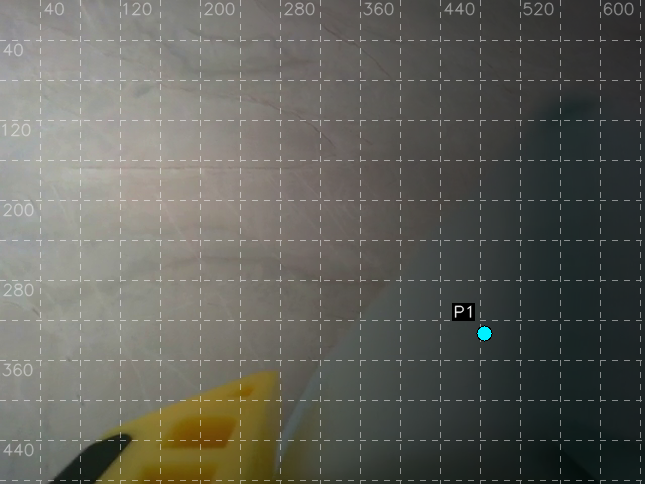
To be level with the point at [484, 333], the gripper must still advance 49 millimeters.
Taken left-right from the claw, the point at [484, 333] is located 62 millimeters to the right.
